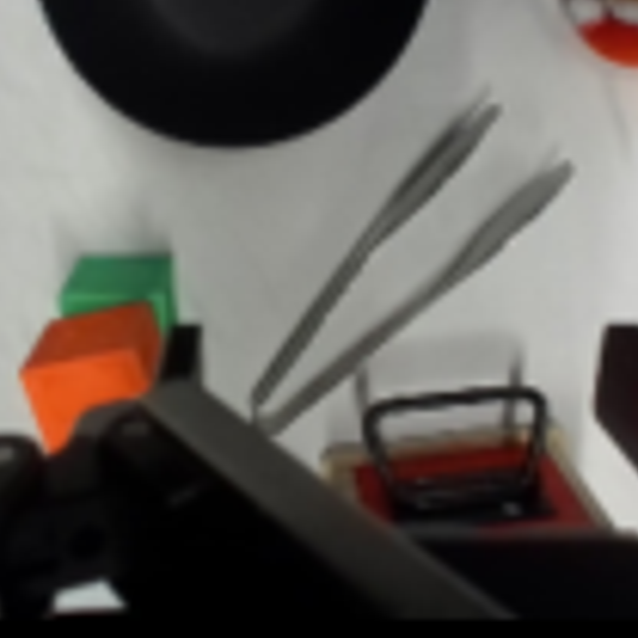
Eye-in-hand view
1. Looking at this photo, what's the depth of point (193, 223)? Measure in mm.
408 millimeters
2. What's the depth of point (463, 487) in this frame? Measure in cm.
44.6 centimeters
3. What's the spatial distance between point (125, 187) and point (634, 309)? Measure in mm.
303 millimeters
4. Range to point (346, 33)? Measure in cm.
35.0 centimeters
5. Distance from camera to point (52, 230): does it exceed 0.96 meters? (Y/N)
N
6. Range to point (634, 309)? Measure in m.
0.454 meters
